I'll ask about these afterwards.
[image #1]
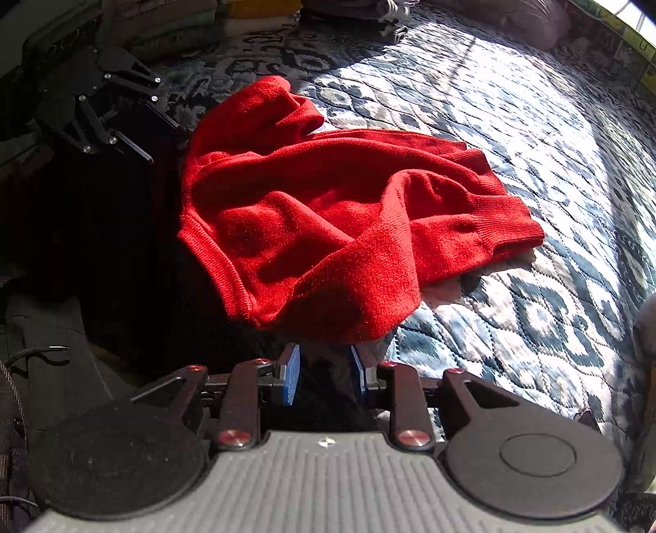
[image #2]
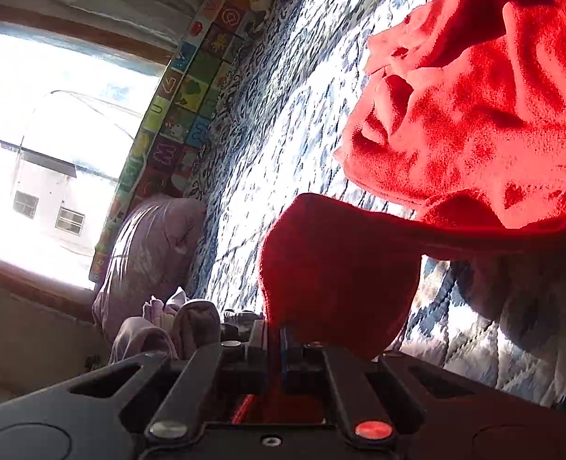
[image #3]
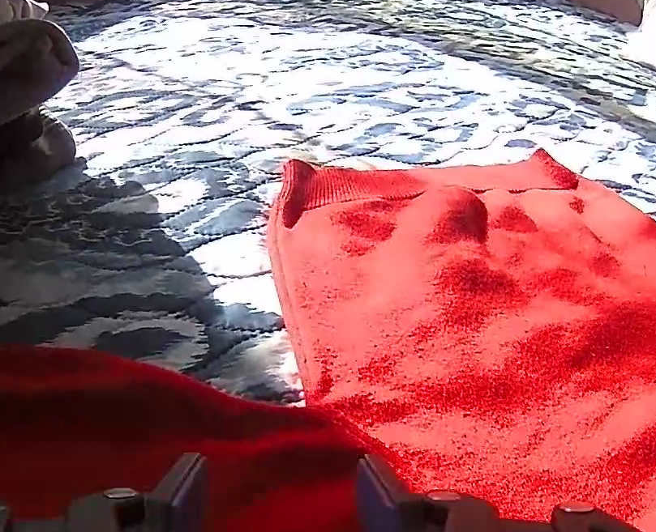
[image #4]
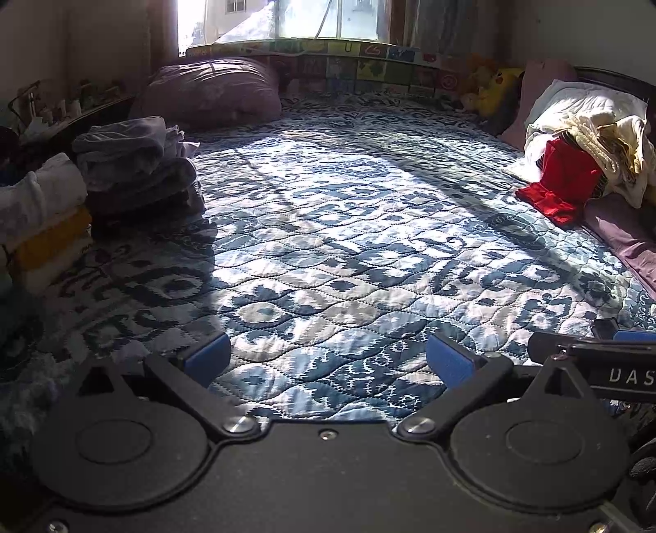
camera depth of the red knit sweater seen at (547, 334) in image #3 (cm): 30.1
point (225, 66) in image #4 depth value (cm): 115.9
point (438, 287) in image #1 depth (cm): 27.2
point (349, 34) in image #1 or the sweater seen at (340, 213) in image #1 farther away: point (349, 34) in image #1
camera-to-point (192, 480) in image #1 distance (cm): 4.2
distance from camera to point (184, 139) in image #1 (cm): 36.8
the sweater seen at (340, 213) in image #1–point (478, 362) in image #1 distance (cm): 19.5
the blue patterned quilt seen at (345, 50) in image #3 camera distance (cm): 75.0
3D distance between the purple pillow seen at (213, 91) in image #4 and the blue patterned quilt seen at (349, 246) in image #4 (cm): 105.0
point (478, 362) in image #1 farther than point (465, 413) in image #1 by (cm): 17.4
